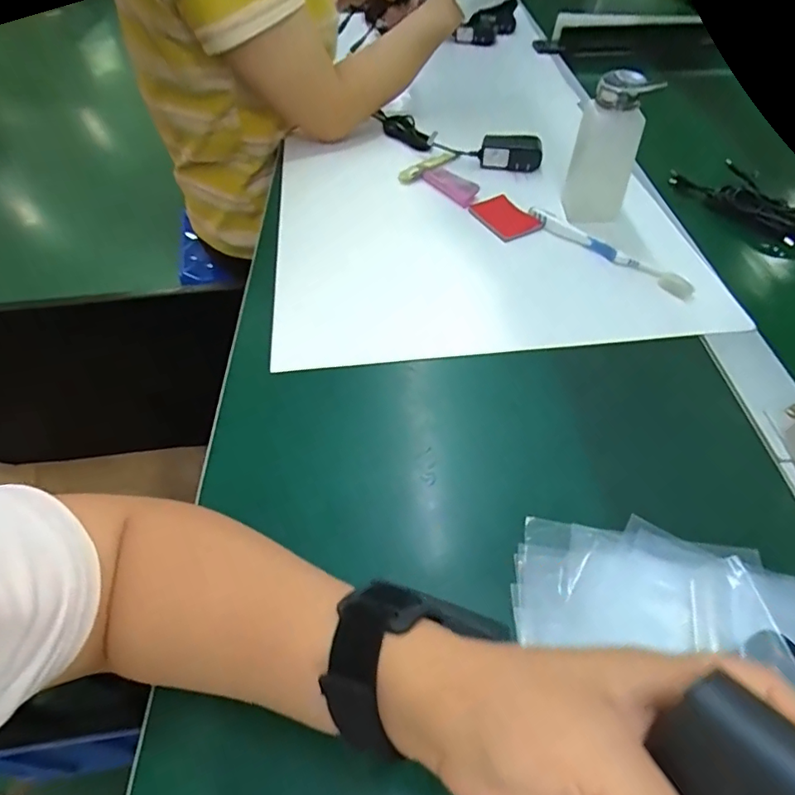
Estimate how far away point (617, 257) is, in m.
0.517
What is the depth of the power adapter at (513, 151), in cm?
64.2
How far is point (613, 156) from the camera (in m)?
0.509
